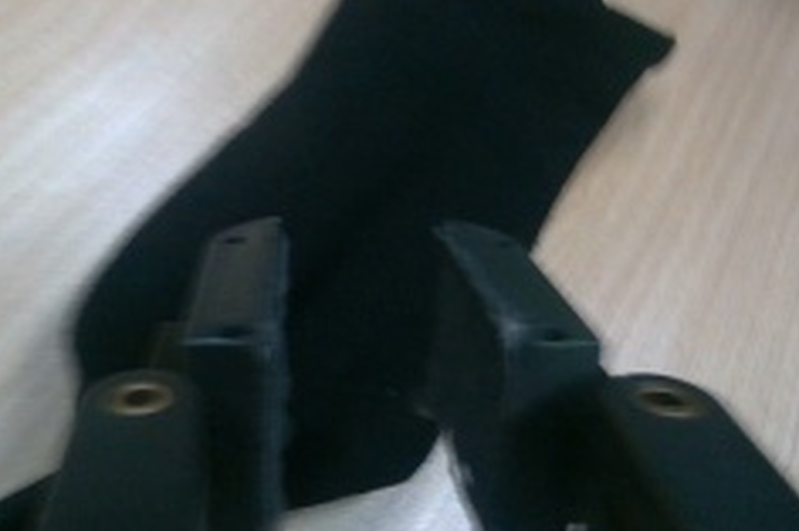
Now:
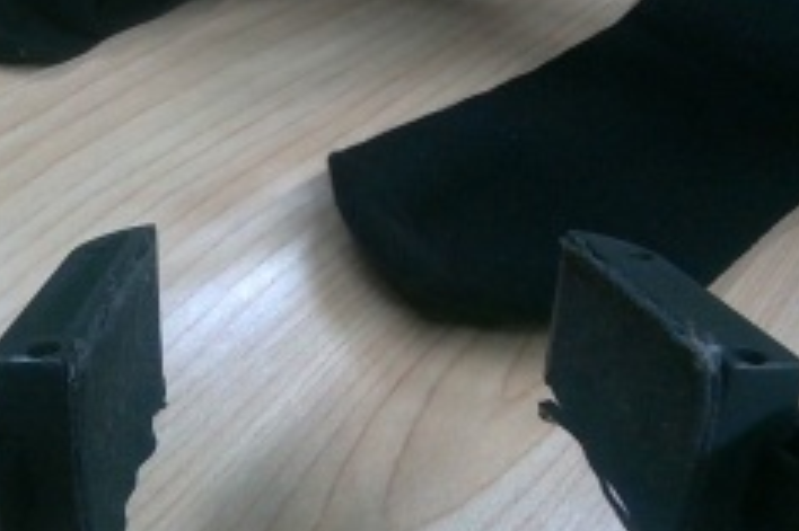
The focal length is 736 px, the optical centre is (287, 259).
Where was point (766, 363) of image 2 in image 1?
on the gripper
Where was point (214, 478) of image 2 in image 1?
out of view
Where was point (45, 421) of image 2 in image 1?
on the gripper
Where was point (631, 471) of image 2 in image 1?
on the gripper
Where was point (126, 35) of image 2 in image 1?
out of view
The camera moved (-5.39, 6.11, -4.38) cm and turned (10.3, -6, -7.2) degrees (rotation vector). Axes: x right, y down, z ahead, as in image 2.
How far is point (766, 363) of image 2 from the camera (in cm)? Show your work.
Match in image 1: it moves with the camera, so can't triangulate
Estimated depth ~ 6.8 cm
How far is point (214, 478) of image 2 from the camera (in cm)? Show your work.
Match in image 1: out of view, so can't triangulate
Estimated depth ~ 13.0 cm
